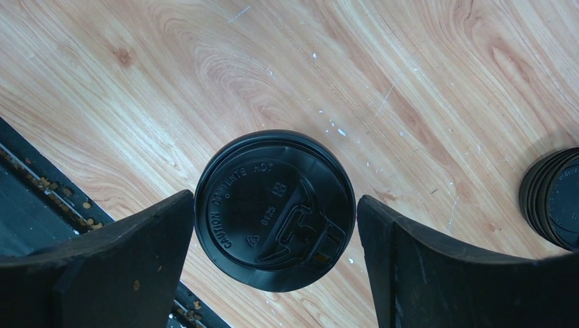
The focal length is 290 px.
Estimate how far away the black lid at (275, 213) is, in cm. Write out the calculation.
Physical span: about 8.5 cm
Edges: (275, 130), (275, 291)
Span in pixels = 291 - 130 = 161 px
Depth = focal length * physical span / span in pixels = 290 * 8.5 / 161 = 15.3 cm
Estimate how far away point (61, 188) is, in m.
0.281
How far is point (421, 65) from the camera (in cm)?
25.3
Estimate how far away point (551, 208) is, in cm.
25.0
